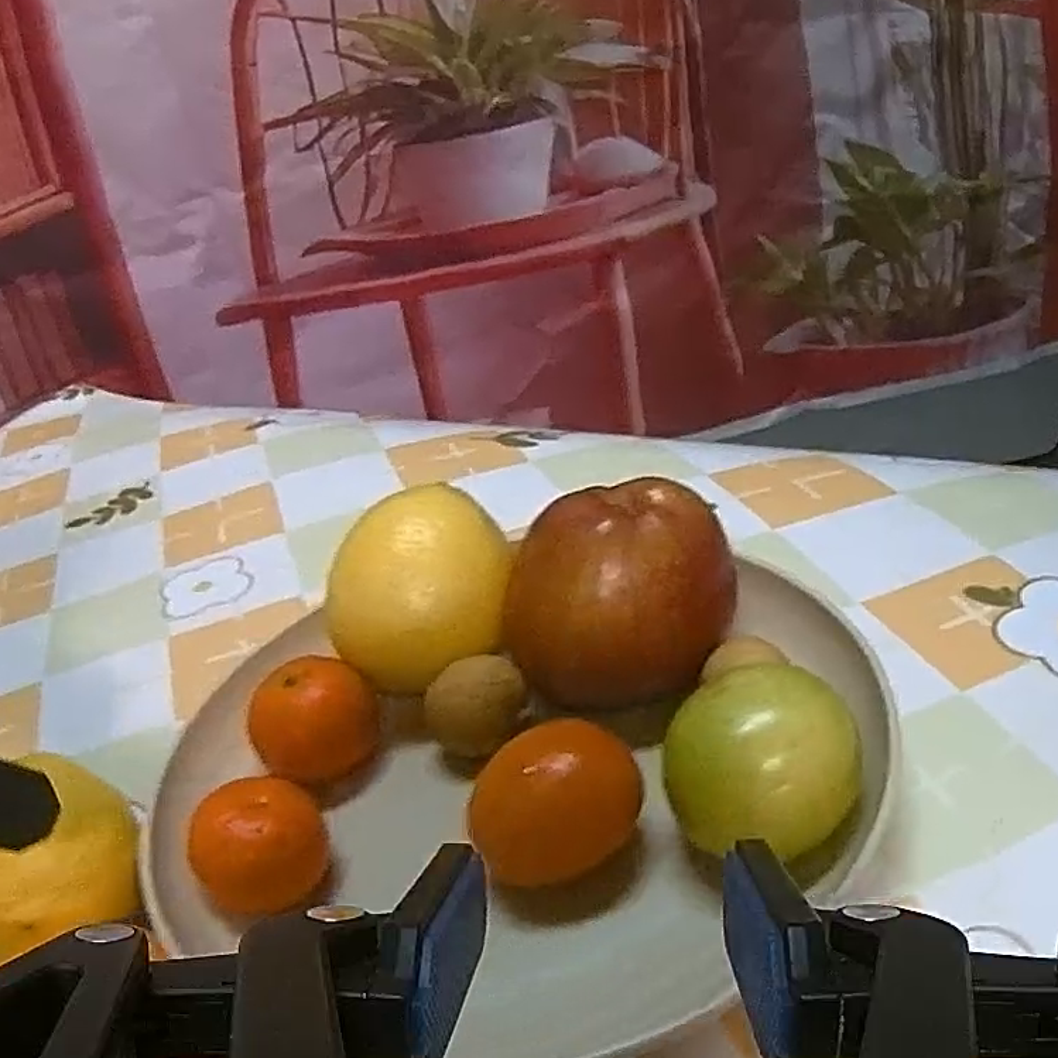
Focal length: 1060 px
If the lemon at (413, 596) should be pushed away from the red apple, do the fingers go on its left or right side in the camera image?
Right
If this picture were rotated 180 degrees, would the lemon end up to the left or right of the red apple?
Right
